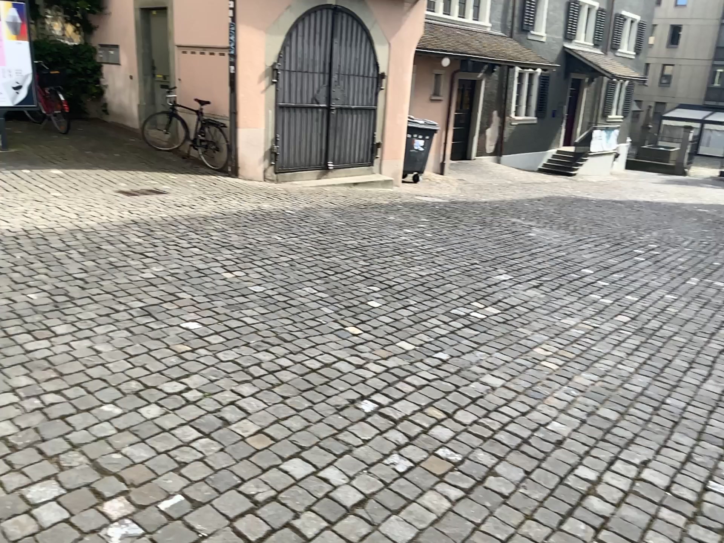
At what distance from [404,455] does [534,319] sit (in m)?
2.24

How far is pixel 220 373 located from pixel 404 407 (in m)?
0.89

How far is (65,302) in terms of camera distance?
3.49 metres

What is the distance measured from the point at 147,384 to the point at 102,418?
312 millimetres

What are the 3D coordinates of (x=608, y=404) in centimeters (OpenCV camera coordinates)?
(130, 68, 309)

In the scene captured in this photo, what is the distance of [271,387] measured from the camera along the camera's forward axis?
2.81 meters

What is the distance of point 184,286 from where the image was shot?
4.05 meters

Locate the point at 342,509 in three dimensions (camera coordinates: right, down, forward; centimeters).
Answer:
(-5, 81, 205)

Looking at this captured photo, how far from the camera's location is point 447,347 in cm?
360

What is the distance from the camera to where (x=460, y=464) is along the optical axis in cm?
240

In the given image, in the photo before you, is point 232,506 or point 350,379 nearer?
point 232,506

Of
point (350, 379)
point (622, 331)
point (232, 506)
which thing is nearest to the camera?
point (232, 506)

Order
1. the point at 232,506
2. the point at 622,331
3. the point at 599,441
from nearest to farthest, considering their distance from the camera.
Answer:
the point at 232,506
the point at 599,441
the point at 622,331

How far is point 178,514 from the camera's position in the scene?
6.33 ft

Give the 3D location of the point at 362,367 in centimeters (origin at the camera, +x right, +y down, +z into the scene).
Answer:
(3, 50, 316)

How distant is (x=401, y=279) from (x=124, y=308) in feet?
7.26

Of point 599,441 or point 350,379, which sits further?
point 350,379

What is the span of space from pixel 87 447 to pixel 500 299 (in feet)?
10.8

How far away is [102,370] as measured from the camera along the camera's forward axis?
2775 millimetres

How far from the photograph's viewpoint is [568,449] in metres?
2.60

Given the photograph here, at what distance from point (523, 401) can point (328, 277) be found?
210 centimetres

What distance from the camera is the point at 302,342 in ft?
11.1

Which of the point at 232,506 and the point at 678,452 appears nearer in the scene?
the point at 232,506
